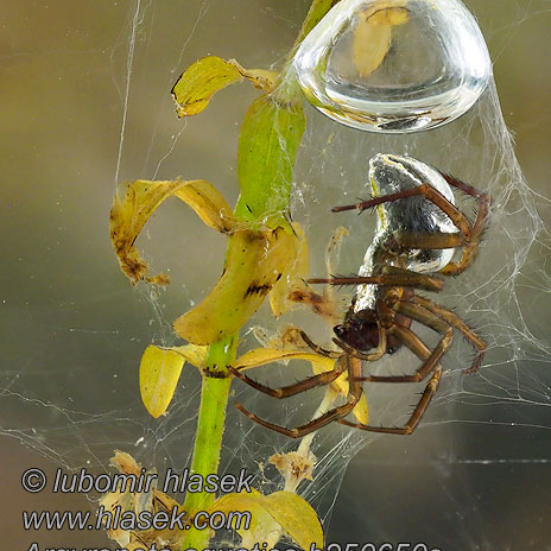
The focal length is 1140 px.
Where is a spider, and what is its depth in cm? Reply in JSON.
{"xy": [396, 290], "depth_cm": 8.4}
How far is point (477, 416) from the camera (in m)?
0.096
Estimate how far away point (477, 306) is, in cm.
9.2
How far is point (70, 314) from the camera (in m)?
0.083
